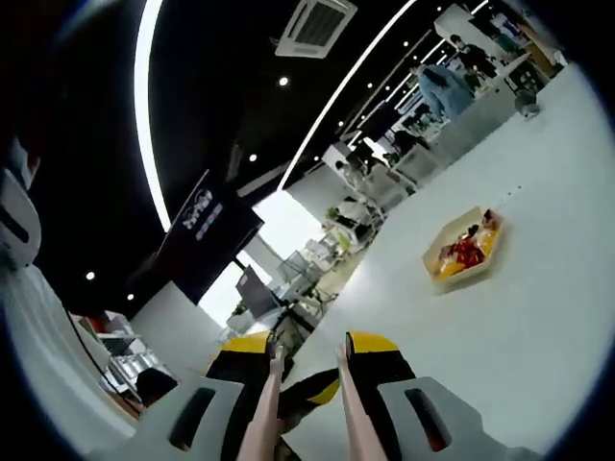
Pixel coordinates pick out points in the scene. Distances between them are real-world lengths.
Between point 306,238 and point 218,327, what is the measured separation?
10.999ft

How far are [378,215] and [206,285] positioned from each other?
235.0 cm

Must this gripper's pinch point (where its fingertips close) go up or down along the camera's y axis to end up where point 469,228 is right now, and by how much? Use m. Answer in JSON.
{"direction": "up", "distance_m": 0.077}

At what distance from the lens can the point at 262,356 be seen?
7.2 cm

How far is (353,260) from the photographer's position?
4074 millimetres

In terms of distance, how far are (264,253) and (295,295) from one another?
10.489ft

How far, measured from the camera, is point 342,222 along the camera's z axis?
258.3 cm

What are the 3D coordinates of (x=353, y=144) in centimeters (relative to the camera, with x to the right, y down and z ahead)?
(134.5, -300.1, 596.3)

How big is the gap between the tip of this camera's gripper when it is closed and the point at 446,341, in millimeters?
237

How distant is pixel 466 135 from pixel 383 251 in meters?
0.786

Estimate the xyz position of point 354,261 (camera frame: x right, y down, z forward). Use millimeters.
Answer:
(844, 472, 3935)

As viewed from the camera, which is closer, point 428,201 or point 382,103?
point 428,201

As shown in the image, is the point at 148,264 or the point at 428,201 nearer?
the point at 428,201

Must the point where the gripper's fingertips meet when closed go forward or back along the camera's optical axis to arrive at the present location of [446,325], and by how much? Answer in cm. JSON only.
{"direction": "forward", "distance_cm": 12.4}

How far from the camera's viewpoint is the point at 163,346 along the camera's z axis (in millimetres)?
3036

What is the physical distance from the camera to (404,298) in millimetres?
420

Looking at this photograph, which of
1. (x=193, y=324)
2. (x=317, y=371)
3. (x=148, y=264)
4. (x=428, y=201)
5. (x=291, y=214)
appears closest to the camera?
(x=317, y=371)

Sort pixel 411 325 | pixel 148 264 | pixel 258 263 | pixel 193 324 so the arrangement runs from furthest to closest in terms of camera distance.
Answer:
1. pixel 258 263
2. pixel 193 324
3. pixel 148 264
4. pixel 411 325

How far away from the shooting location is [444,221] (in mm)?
516

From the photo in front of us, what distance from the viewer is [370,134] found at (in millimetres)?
2550

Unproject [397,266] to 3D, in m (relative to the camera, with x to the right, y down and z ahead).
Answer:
(0.261, 0.087, 0.575)

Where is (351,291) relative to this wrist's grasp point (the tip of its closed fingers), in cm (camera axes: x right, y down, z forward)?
(13.6, 14.3, 59.5)

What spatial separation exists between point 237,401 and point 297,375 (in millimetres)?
564

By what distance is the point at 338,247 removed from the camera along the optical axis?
4759 mm

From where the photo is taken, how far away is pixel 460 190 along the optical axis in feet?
1.779

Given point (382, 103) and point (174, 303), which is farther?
point (174, 303)

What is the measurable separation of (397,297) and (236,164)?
3844 mm
